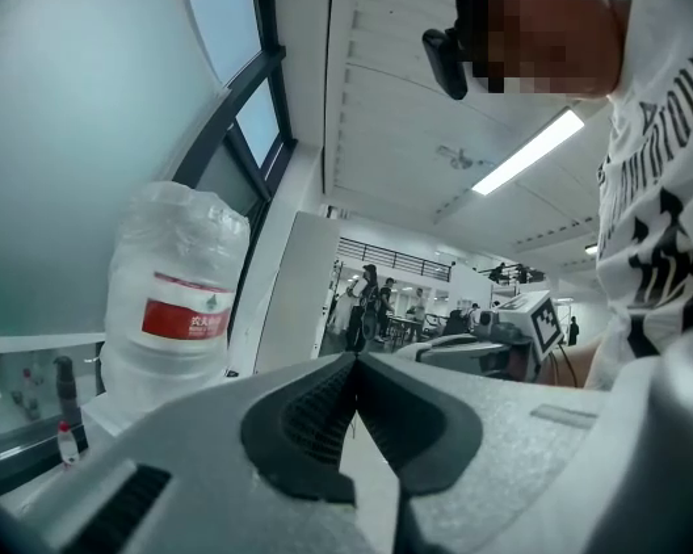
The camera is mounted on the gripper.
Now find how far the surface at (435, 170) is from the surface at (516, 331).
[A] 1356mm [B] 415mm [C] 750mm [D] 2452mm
D
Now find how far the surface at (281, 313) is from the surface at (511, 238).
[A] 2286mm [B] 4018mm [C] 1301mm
B
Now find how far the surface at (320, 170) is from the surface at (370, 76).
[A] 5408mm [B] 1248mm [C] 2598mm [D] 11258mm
B
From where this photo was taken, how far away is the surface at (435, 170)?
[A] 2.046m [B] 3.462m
A
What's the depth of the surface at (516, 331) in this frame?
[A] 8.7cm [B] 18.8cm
B
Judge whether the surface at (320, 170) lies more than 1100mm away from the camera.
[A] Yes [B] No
A
